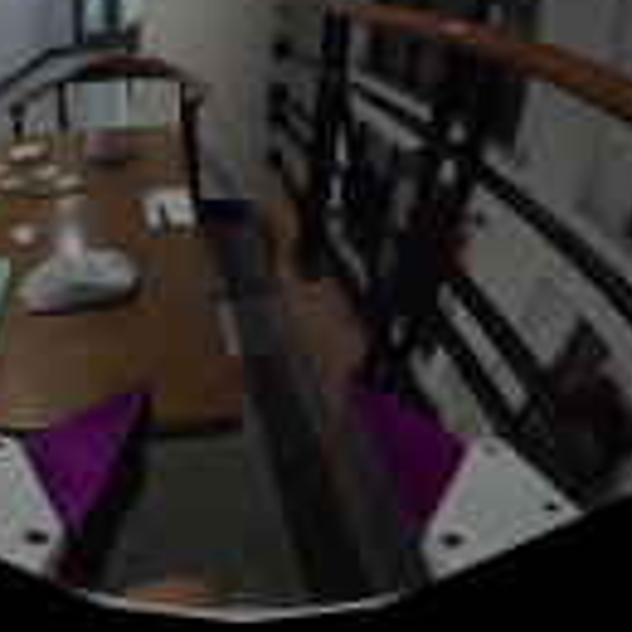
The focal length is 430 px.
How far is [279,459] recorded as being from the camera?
0.786m

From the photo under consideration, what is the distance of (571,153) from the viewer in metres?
2.004

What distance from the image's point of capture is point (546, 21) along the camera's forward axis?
187.2 centimetres

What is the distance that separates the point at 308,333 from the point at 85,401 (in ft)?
2.304

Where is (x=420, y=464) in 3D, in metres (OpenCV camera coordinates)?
(0.031, 0.043, 0.114)

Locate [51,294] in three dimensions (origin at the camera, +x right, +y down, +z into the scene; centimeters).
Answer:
(-19.9, -1.0, 28.0)

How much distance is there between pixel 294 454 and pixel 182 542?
0.274 metres

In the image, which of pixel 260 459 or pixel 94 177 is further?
pixel 260 459

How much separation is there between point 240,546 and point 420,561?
2.211ft

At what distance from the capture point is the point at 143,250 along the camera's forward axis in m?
0.369

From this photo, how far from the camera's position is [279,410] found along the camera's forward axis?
0.873m

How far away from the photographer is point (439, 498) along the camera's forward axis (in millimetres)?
96

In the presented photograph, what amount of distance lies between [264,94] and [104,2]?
17.167ft

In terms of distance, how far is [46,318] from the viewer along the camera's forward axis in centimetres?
28.1

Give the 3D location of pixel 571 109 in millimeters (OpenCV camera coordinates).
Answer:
(1547, -1067, 1909)

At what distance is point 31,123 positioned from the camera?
2.371 m

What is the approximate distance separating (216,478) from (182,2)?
4.231 feet

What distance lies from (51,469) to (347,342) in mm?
825

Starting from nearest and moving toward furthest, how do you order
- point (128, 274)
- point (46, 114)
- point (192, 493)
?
point (128, 274), point (192, 493), point (46, 114)

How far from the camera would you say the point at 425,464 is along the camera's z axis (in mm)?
113

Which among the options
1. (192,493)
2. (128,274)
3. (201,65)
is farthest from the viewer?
(201,65)

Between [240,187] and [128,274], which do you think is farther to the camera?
[240,187]

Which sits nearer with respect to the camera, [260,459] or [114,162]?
[114,162]
